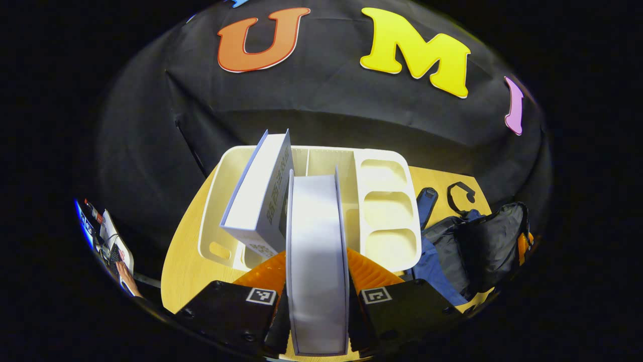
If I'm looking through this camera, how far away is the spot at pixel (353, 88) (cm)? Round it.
approx. 34 cm
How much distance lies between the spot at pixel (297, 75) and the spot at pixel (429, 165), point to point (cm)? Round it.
approx. 57 cm
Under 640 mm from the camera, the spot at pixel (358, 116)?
yes
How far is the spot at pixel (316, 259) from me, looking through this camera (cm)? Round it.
approx. 10 cm
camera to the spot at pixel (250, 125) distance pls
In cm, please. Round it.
approx. 45 cm
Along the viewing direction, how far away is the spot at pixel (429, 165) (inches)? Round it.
approx. 20 in
